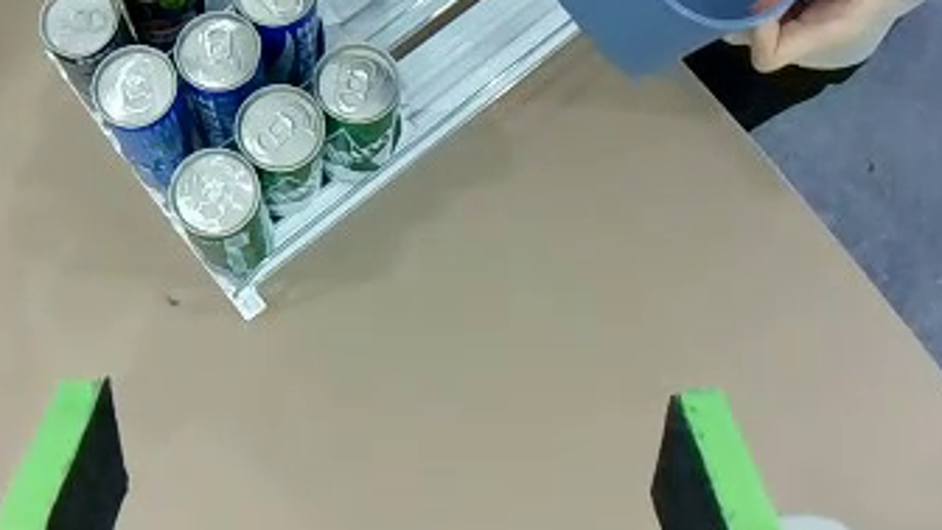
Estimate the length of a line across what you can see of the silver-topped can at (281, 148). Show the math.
True span ≈ 4.5 cm
Edges: (253, 162), (323, 128)
Apparent span = √((323 − 253)² + (162 − 128)²) = 78 px
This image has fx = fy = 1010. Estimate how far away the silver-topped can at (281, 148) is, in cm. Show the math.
Depth = focal length × true span ÷ apparent span = 1010 × 4.5 ÷ 78 = 58.3 cm
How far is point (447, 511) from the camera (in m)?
0.644
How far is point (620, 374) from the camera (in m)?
0.677
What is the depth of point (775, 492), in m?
0.653
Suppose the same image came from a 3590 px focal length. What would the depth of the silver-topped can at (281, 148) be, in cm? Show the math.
Depth = focal length × true span ÷ apparent span = 3590 × 4.5 ÷ 78 = 207.1 cm
